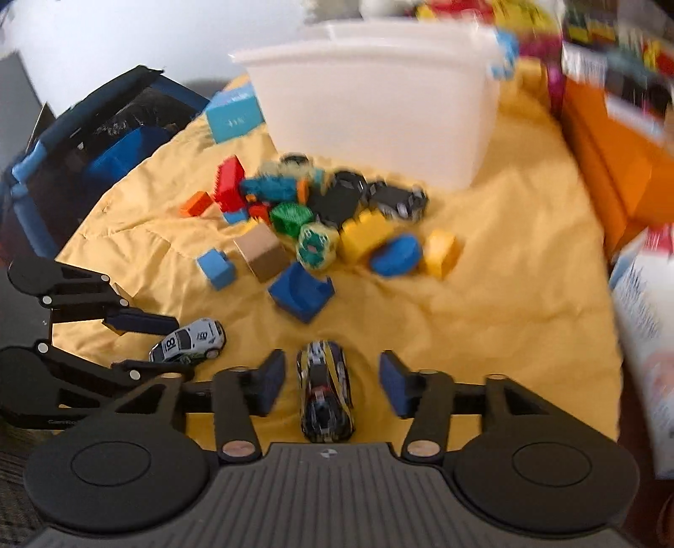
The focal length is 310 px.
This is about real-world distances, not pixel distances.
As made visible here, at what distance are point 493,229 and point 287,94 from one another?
0.225 metres

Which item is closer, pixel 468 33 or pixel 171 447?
pixel 171 447

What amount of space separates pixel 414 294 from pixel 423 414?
0.128 meters

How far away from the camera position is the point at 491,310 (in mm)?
178

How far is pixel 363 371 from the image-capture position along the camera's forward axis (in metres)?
0.172

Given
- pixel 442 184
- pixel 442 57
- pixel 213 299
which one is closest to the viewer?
pixel 442 57

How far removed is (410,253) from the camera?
0.198m

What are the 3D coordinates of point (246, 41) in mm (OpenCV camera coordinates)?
(-254, -711, 695)

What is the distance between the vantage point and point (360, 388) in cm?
16.6

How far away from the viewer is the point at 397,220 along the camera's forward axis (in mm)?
240

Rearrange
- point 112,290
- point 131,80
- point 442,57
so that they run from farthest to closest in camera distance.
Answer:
1. point 131,80
2. point 112,290
3. point 442,57

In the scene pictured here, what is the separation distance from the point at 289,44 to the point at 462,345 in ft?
0.869

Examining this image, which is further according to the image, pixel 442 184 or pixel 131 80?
pixel 131 80

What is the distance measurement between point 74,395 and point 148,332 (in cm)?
8.3

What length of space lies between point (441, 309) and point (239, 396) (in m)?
0.141

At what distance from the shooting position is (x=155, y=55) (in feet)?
2.453

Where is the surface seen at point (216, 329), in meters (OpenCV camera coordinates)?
(-0.079, 0.031, 0.200)

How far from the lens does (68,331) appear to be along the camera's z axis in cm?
22.7

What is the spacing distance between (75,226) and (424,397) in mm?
751

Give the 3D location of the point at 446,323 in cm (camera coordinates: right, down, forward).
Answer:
(6.8, 2.4, 18.0)

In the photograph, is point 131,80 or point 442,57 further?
point 131,80

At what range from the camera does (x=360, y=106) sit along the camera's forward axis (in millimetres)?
236

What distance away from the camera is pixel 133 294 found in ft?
0.784
